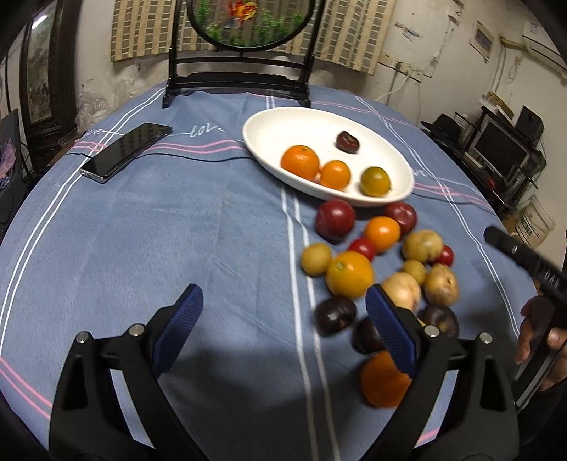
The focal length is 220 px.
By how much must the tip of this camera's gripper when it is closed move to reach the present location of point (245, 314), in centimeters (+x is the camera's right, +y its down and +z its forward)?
(-2.7, 2.9, 1.3)

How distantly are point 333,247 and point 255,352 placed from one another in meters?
0.12

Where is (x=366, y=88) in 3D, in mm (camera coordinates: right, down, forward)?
(486, -790, 1021)

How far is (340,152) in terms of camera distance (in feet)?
1.06

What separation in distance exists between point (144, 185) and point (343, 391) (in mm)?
275

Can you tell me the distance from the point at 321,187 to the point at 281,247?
69 millimetres

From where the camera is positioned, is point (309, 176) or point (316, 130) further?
point (316, 130)

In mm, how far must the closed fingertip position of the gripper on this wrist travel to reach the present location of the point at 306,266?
43

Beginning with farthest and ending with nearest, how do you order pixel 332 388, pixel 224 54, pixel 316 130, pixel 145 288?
pixel 224 54
pixel 316 130
pixel 145 288
pixel 332 388

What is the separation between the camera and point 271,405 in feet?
0.33

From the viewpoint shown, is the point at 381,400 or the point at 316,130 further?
the point at 316,130

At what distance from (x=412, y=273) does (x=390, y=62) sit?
4.327 feet

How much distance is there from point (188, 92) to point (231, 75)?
12.1cm

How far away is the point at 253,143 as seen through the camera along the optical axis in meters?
0.27

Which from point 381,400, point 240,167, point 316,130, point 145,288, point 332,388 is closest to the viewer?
point 381,400

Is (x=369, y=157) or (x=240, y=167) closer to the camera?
(x=240, y=167)

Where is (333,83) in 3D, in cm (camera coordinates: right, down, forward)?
(28.2, -78.6, 100.9)

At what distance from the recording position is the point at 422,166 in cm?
37.0

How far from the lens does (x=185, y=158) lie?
25.4 cm

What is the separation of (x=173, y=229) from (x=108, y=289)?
81 millimetres

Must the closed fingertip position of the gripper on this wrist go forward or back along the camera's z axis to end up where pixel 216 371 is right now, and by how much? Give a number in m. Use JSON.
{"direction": "back", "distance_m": 0.019}

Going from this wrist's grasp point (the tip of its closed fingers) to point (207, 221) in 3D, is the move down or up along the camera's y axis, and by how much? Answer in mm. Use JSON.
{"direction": "up", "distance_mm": 38}

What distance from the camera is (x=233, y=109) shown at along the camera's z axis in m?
0.38

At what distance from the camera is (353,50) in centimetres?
77.9

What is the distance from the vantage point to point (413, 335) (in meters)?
0.07

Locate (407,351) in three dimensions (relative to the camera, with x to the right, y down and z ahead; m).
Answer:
(0.047, 0.048, 0.062)

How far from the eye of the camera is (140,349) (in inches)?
2.17
